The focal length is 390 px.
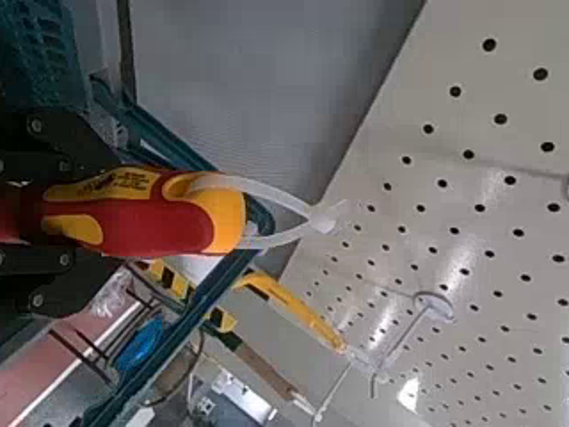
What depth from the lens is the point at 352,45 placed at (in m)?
0.267

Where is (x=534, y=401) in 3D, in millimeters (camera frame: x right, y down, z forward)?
(229, 172, 347)

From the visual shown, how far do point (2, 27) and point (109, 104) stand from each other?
0.085 m

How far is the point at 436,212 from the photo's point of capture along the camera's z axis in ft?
0.912

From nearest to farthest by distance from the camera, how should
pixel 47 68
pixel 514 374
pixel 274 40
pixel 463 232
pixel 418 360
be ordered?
pixel 47 68, pixel 463 232, pixel 274 40, pixel 514 374, pixel 418 360

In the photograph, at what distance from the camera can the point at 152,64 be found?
0.408 m

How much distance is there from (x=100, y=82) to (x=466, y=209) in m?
0.238

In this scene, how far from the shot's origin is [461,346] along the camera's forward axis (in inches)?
13.98

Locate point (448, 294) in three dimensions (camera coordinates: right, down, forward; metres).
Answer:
(0.139, 0.068, 0.323)

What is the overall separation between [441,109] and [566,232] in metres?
0.107

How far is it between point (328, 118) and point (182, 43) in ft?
0.526

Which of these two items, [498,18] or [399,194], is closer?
[498,18]

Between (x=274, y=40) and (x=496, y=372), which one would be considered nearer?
(x=274, y=40)

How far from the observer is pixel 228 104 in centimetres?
37.5

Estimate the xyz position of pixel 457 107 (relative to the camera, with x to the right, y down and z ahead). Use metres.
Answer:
(0.101, -0.062, 0.225)

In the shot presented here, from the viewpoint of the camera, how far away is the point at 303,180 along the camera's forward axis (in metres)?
0.380

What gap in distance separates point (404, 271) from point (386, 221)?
2.18 inches

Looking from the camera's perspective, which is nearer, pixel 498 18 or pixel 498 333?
pixel 498 18

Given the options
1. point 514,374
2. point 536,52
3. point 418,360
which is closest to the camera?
point 536,52

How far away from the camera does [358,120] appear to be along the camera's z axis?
30.2 cm

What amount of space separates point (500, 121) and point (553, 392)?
257 mm

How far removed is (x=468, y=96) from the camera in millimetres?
218

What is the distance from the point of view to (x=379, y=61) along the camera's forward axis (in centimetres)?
26.4
